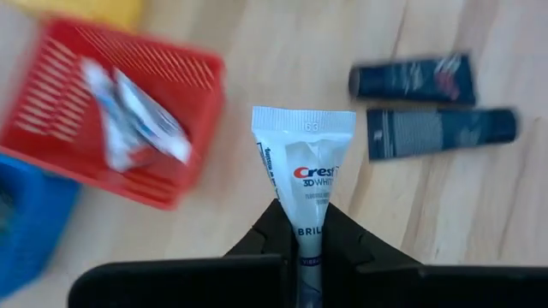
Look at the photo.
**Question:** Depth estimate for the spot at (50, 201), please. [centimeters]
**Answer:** Approx. 21.7 centimeters.

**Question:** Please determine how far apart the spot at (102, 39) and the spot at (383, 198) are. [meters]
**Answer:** Approx. 0.259 meters.

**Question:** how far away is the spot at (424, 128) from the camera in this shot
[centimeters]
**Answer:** Approx. 20.7 centimeters.

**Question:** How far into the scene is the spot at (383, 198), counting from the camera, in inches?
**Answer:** Approx. 8.9 inches.

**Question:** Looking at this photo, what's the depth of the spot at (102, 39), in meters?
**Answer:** Approx. 0.218 meters.

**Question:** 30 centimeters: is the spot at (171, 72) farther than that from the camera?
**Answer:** No.

